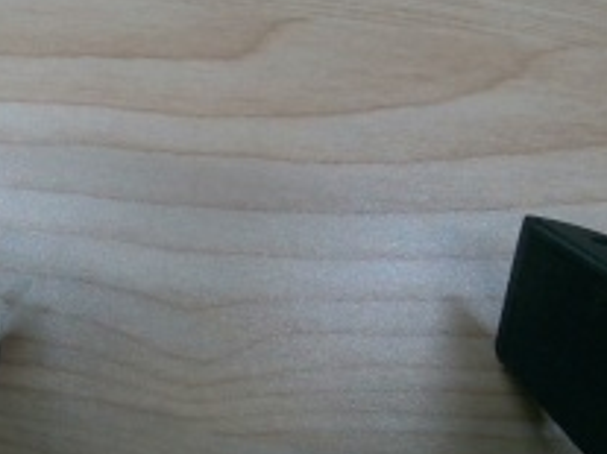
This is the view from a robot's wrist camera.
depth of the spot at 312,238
11.0 centimetres

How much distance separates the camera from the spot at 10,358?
9.3 centimetres

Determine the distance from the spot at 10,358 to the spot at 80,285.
1.6 centimetres

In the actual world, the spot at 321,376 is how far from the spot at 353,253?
2.2 centimetres

